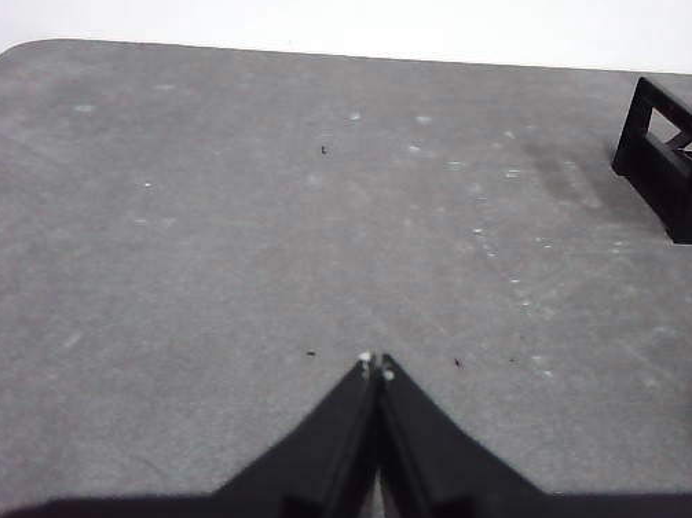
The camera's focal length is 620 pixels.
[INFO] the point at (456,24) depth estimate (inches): 28.4
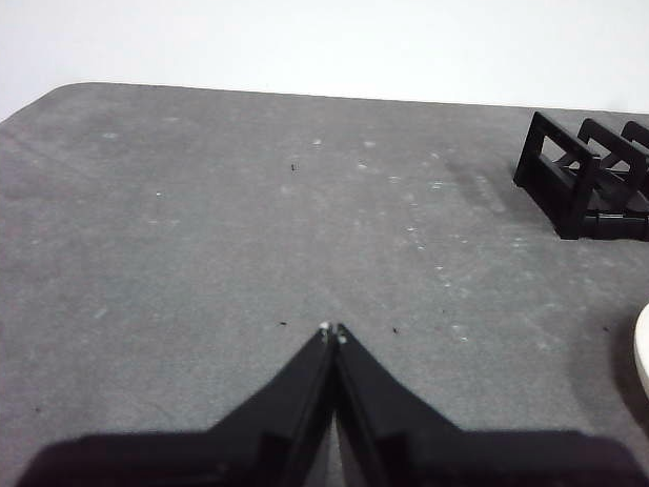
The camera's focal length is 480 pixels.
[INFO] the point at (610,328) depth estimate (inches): 12.6
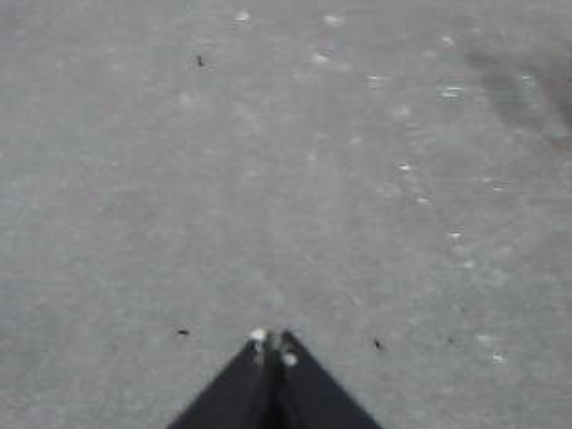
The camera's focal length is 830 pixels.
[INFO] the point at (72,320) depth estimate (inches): 12.0
